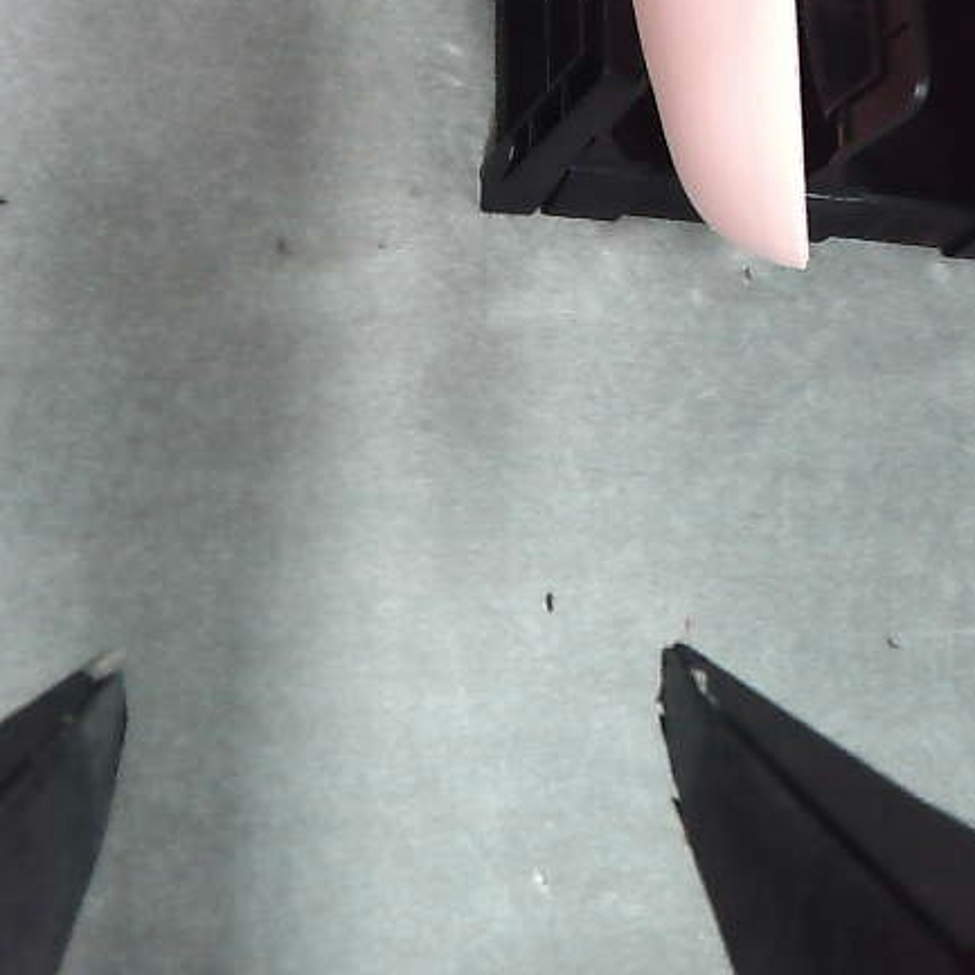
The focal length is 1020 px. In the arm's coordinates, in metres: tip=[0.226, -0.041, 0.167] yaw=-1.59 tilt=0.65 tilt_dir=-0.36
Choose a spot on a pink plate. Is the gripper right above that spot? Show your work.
Pink plate: pixel (712, 52)
Going straight down, the gripper lands at: (261, 691)
Error right in the picture ≈ 0.067 m
Error up in the picture ≈ 0.113 m
Picture right, in the arm's axes = (cos(yaw), sin(yaw)) = (cos(-1.59), sin(-1.59)) = (-0.019, -1.000)
Picture up, in the arm's axes = (-sin(yaw), cos(yaw)) = (1.000, -0.019)
Move = error right × picture right + error up × picture up = 0.067 × (-0.019, -1.000) + 0.113 × (1.000, -0.019) = (0.112, -0.069) m
Goal = tip + move = (0.226, -0.041) + (0.112, -0.069) = (0.338, -0.110) m
Distance to move = √(0.112² + (-0.069)²) = 0.132 m
Lined up (within 0.02 m)? 0.132 ≥ 0.02, so no
